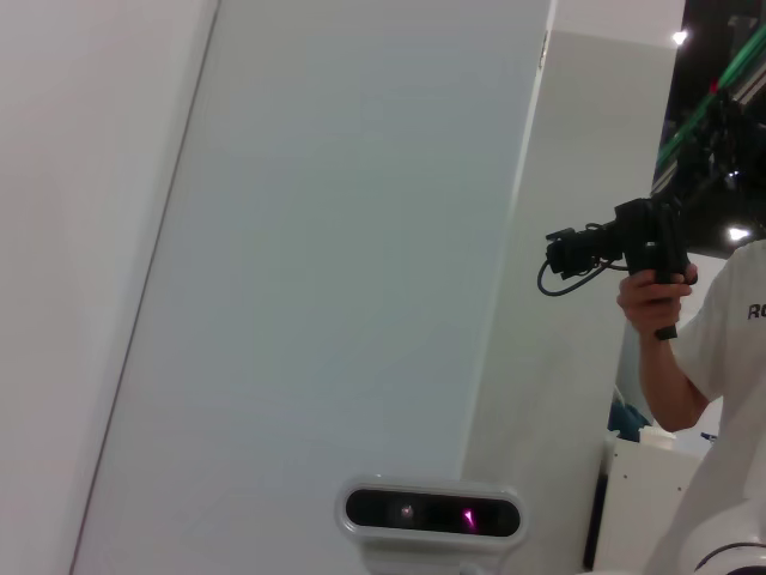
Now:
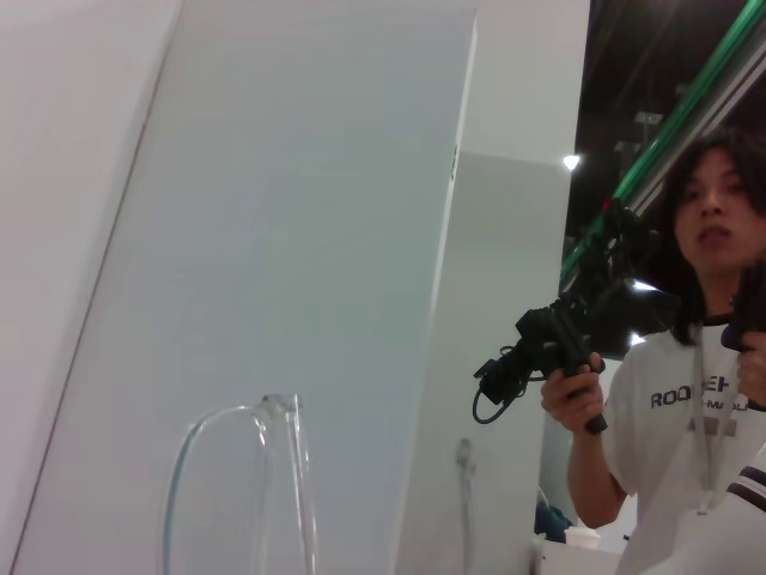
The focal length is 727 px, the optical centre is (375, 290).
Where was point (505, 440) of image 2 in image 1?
[583, 339]
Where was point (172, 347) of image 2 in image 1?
[246, 248]
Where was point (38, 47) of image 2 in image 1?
out of view
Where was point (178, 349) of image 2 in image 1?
[252, 249]
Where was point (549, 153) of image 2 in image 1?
[653, 33]
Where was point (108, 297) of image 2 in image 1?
[183, 196]
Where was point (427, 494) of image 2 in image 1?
[501, 388]
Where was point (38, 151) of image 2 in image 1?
[107, 46]
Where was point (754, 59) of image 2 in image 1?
out of view
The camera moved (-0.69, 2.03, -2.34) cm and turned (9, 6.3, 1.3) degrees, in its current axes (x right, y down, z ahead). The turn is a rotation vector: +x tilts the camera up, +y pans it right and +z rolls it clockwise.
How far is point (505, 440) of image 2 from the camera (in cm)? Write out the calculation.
In image 1: (583, 339)
Lens distortion: small
Corrected for the turn = (583, 339) rotated by (-9, -6.3, -1.3) degrees = (505, 449)
Parallax in y = 449 - 440 = 9 px, too small to triangulate
Estimated depth ≈ 185.9 cm
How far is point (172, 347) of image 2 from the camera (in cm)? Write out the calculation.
In image 1: (246, 248)
Lens distortion: small
Corrected for the turn = (246, 248) rotated by (-9, -6.3, -1.3) degrees = (161, 367)
Parallax in y = 367 - 347 = 20 px
Pixels from centre = 367 - 290 = 77 px
Depth = (focal length · move down - pixels from centre · move ahead) / parallax = (727 · 2.03 - 77 · (-2.34)) / 20 = (1475.81 - (-180.18)) / 20 = 1655.99 / 20 = 82.8 cm
